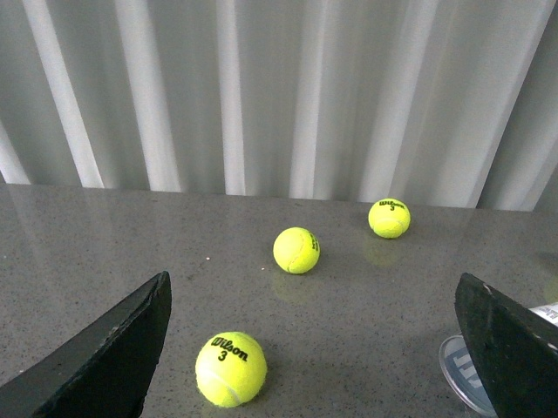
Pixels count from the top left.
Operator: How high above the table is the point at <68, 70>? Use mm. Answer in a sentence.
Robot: Its height is 227 mm.
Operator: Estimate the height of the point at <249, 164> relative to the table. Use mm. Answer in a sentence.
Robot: Its height is 71 mm.
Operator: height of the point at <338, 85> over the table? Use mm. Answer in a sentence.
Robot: It's 225 mm up.
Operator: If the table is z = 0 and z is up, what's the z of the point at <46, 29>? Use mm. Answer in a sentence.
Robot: Its height is 286 mm.
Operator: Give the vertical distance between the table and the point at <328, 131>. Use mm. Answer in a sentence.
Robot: It's 145 mm up.
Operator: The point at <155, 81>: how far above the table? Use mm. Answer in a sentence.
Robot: It's 216 mm up.
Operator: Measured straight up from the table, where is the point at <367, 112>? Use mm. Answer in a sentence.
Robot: Its height is 181 mm.
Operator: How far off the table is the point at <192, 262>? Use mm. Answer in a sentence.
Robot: It's 0 mm up.
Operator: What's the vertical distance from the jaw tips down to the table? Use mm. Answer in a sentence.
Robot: The drop is 266 mm.
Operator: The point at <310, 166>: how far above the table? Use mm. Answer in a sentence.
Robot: Its height is 76 mm.
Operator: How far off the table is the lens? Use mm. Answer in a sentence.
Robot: The camera is at 336 mm.
